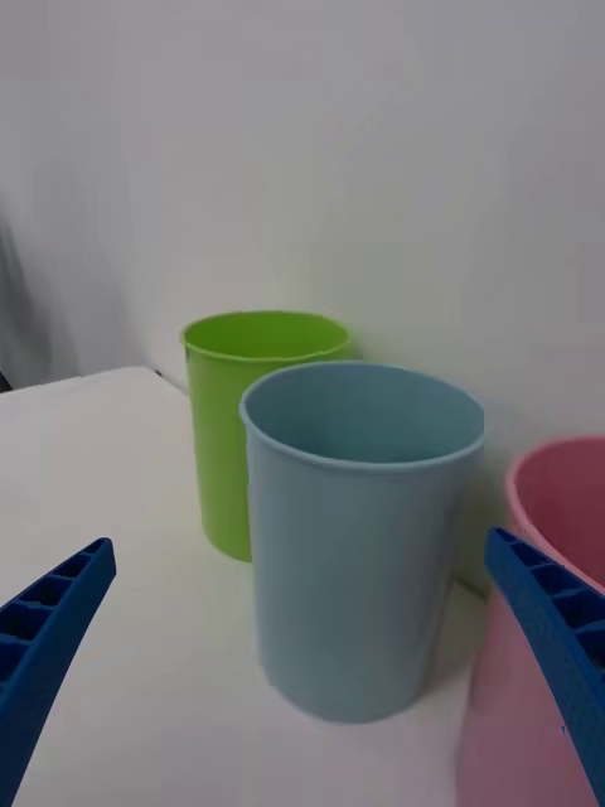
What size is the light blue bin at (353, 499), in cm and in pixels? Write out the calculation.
Real size ≈ 26.7 cm
Opposite edges: (362, 362), (362, 721)
Size in pixels = 721 - 362 = 359 px
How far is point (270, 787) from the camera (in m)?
0.317
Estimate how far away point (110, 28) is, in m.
0.723
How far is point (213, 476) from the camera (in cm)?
47.9
